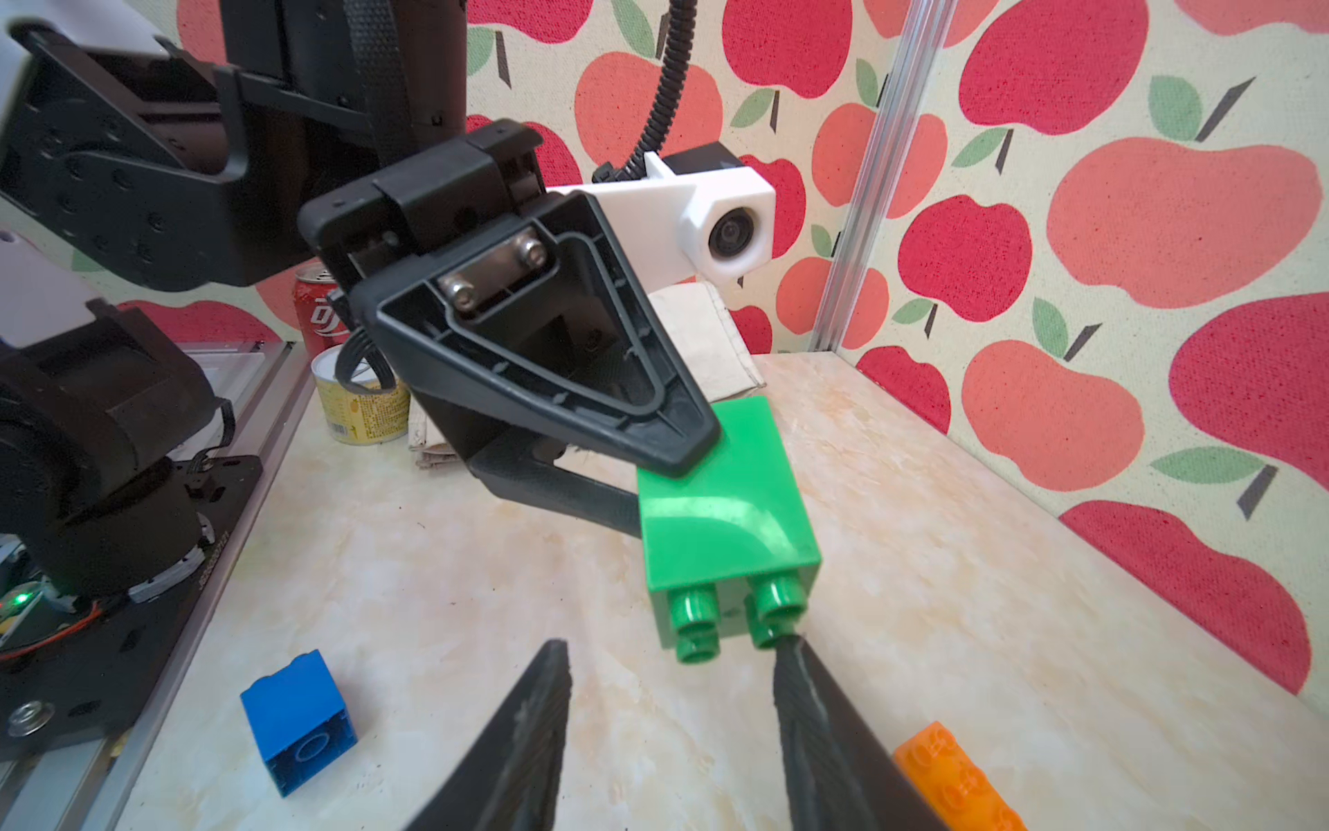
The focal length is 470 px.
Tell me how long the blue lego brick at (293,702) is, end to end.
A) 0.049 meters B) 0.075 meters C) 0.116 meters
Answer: A)
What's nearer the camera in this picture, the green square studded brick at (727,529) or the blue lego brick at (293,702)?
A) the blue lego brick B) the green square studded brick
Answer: B)
